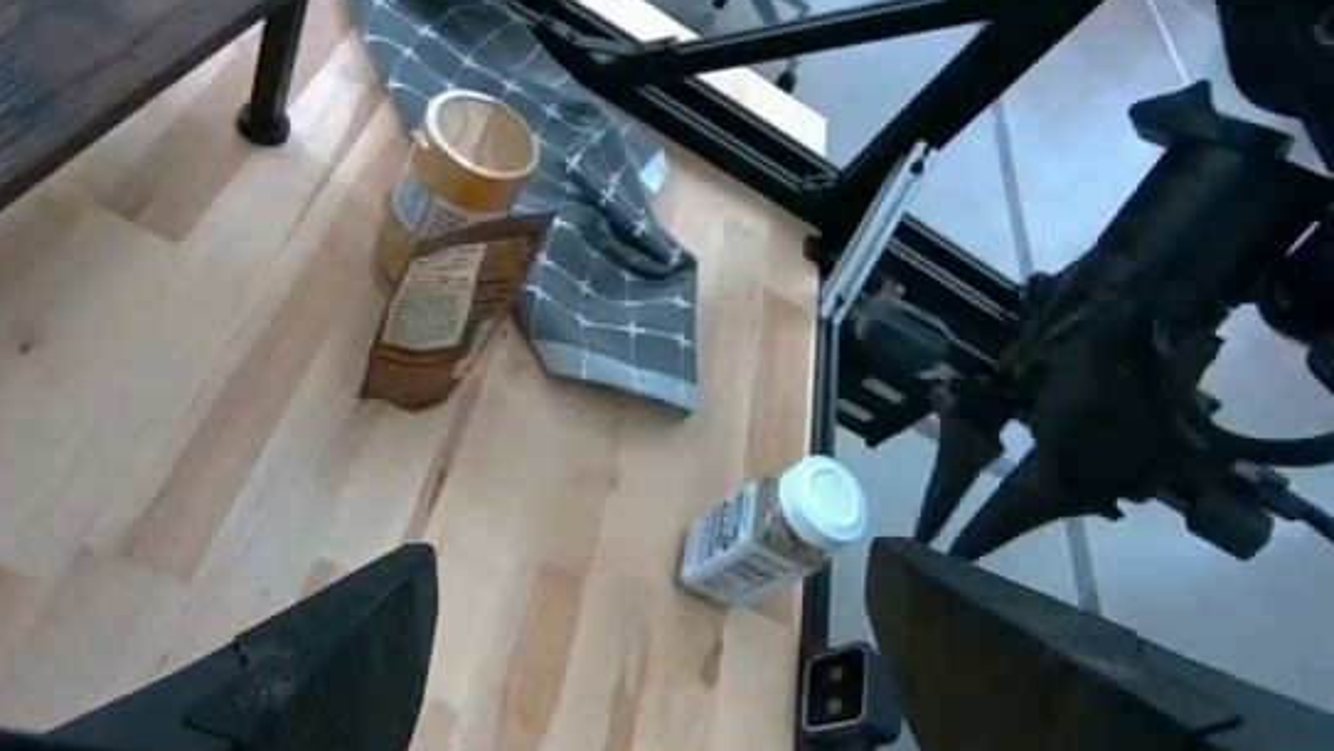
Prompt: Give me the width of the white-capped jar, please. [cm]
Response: 5.5 cm

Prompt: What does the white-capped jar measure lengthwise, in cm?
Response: 11.2 cm

